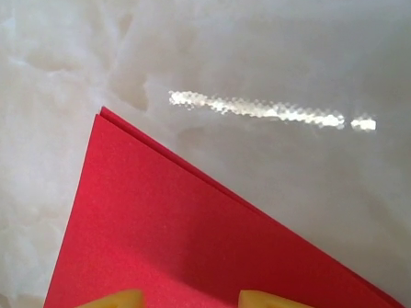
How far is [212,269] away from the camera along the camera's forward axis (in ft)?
0.309

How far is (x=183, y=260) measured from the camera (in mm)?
98

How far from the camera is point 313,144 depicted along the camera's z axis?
0.078 meters

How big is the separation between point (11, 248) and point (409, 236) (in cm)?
13.6

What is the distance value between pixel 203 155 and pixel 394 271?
1.93 inches

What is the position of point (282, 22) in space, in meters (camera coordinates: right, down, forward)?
(0.016, -0.027, 0.077)

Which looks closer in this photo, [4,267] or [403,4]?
[403,4]

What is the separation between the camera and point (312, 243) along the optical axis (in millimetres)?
81

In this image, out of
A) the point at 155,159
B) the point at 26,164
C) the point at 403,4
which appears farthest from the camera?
the point at 26,164

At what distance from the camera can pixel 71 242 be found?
0.120 m

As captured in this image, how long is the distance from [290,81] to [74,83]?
0.212 ft

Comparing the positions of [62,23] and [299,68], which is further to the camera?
[62,23]

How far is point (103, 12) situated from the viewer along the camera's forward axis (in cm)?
9.9

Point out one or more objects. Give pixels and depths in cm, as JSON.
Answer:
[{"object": "red paper", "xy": [174, 222], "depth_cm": 9.8}]

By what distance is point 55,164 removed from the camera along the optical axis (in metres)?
0.118

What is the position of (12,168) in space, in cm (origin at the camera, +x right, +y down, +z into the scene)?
(-7.1, 0.5, 12.9)

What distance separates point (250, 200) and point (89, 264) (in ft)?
0.208

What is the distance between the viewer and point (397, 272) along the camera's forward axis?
0.074m
